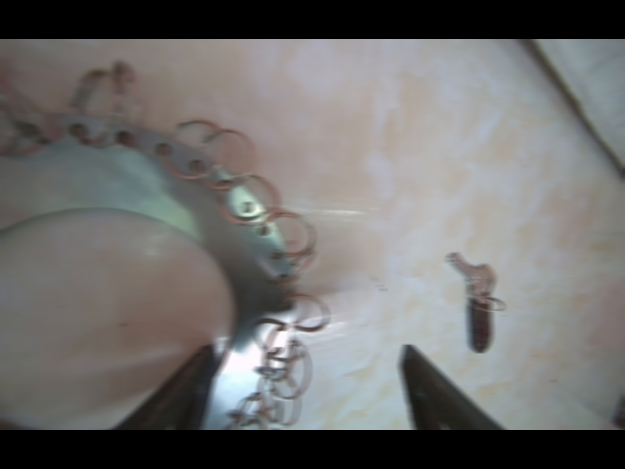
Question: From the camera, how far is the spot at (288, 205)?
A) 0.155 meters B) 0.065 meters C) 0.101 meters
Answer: C

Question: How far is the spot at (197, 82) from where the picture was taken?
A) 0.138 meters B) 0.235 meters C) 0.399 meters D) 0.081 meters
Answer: D

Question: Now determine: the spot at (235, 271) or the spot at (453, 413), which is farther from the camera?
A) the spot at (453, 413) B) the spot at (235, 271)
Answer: B

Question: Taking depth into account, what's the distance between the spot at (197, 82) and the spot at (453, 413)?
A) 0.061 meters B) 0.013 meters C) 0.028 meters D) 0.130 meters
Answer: D

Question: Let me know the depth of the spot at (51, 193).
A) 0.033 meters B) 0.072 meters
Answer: B

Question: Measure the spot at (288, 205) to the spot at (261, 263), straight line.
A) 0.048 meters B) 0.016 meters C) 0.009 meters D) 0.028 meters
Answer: D

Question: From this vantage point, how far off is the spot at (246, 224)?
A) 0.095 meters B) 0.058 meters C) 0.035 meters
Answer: A

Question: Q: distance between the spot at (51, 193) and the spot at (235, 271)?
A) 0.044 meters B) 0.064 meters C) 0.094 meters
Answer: B

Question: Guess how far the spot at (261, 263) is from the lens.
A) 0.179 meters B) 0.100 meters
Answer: B

